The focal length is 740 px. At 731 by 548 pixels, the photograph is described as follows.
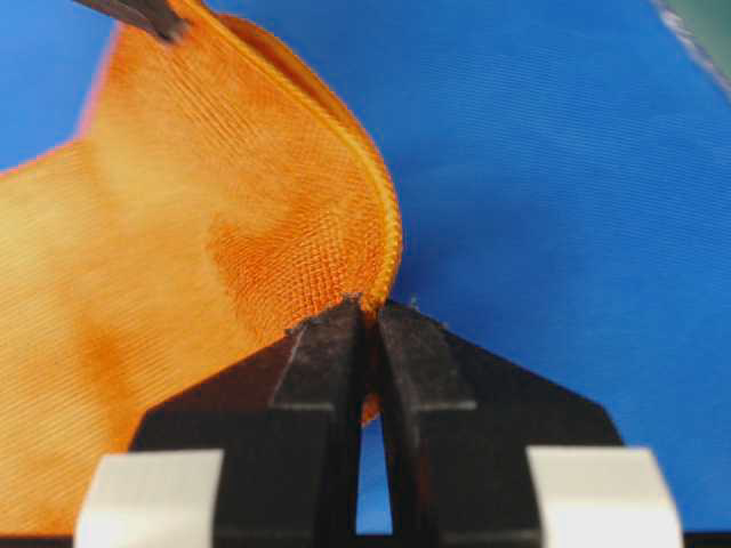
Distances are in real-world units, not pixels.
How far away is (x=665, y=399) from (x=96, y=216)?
196mm

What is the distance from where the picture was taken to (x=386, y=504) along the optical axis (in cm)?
23.5

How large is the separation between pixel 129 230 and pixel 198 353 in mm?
48

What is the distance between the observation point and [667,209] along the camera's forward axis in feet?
0.857

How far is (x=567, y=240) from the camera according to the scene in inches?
10.13

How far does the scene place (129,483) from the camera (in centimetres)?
7.6

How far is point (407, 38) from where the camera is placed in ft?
0.914

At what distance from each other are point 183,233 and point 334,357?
0.141 m

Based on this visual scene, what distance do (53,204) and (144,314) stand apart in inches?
2.00

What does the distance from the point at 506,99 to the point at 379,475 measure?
142 millimetres

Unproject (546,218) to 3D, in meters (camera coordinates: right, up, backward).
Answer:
(0.065, 0.023, -0.260)

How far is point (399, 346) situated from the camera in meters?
0.115

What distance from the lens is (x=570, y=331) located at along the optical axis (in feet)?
0.813

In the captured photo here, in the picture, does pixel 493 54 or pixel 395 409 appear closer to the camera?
pixel 395 409

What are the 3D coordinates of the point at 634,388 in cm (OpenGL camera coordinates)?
(9.0, -3.4, -24.3)

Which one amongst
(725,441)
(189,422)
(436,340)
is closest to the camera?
(189,422)

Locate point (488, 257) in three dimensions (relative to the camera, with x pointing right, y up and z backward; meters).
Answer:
(0.044, 0.009, -0.255)

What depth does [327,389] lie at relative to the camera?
0.095 meters

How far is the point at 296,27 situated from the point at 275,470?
0.765 feet

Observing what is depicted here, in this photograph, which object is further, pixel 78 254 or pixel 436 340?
pixel 78 254

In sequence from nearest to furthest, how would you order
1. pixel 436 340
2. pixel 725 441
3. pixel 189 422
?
pixel 189 422 → pixel 436 340 → pixel 725 441

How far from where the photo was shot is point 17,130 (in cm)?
26.5

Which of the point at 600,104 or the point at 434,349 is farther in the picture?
the point at 600,104
